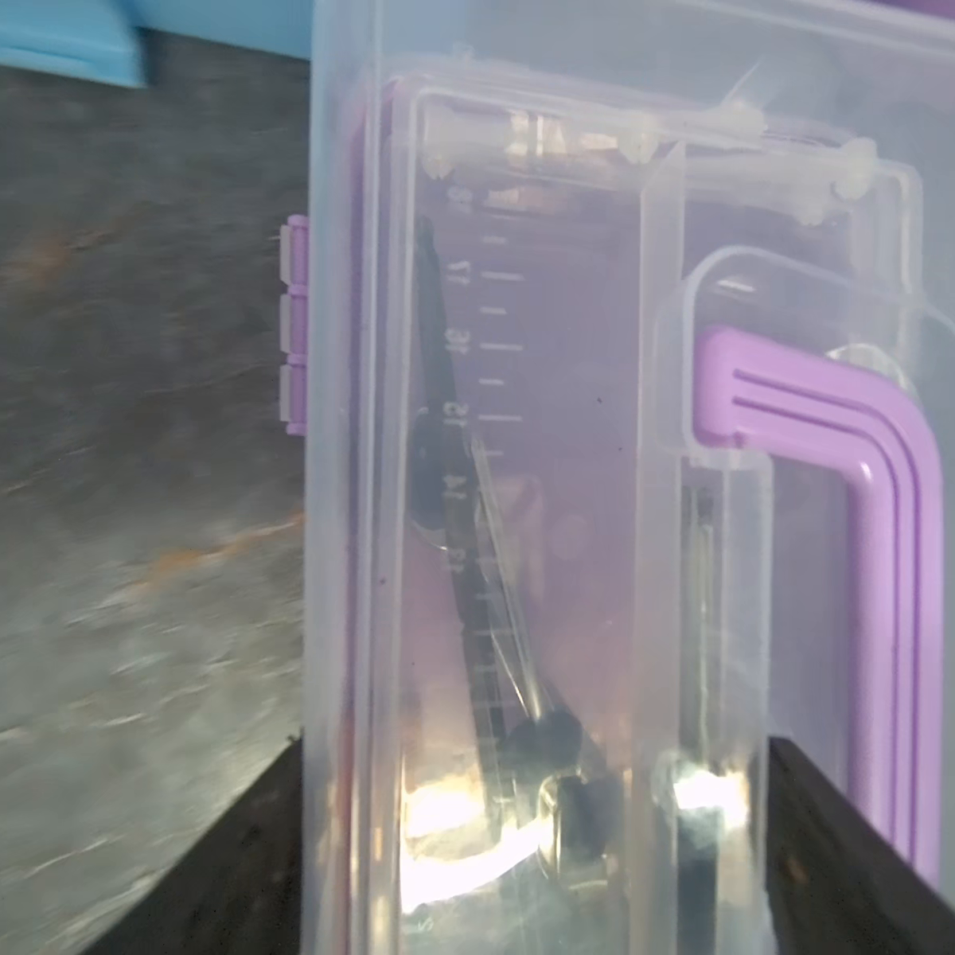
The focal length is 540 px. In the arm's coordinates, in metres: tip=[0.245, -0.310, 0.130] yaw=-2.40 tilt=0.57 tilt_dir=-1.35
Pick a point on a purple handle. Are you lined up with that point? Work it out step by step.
Purple handle: at (784, 403)
Spot straight below the gripper: (427, 617)
Error right in the image ≈ 0.036 m
Error up in the image ≈ 0.060 m
Image right, in the arm's axes = (cos(yaw), sin(yaw)) = (cos(-2.40), sin(-2.40)) = (-0.737, -0.675)
Image up, in the arm's axes = (-sin(yaw), cos(yaw)) = (0.675, -0.737)
Move = error right · image right + error up · image up = 0.036 · (-0.737, -0.675) + 0.060 · (0.675, -0.737) = (0.014, -0.069) m
New position = tip + move = (0.245, -0.310) + (0.014, -0.069) = (0.259, -0.379) m
Distance to move = √(0.014² + (-0.069)²) = 0.070 m
Lined up (within 0.02 m)? 0.070 ≥ 0.02, so no
